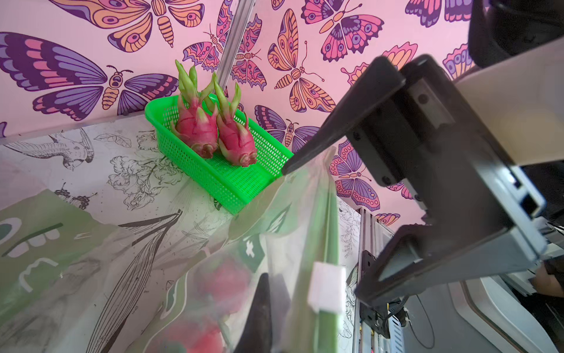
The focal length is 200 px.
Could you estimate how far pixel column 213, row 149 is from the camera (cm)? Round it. 49
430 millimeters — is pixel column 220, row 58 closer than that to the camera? no
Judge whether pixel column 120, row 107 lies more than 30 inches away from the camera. no
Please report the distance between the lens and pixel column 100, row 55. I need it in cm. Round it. 41
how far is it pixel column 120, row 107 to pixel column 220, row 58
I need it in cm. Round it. 37
